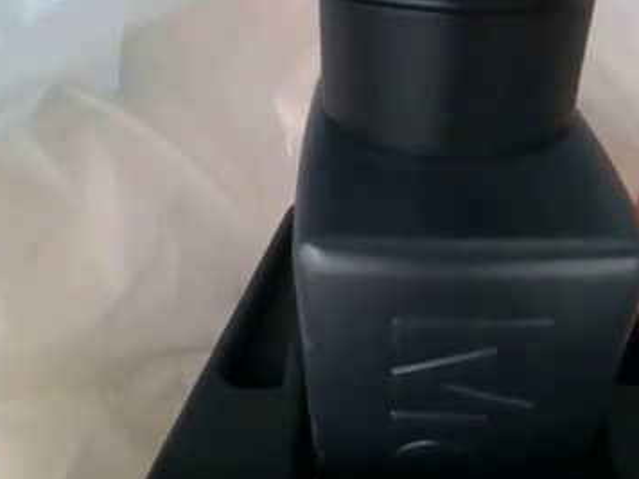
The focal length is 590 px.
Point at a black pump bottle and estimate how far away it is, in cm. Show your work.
Position in the image: (472, 255)
Opposite edges: (298, 200), (627, 200)
Apparent size = 627 − 298 = 329 px
Real size ≈ 3.5 cm
Distance from the camera = focal length × real size ÷ apparent size = 590 × 3.5 ÷ 329 = 6.3 cm
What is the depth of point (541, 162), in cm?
6.8
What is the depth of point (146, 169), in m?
0.168
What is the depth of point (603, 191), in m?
0.064
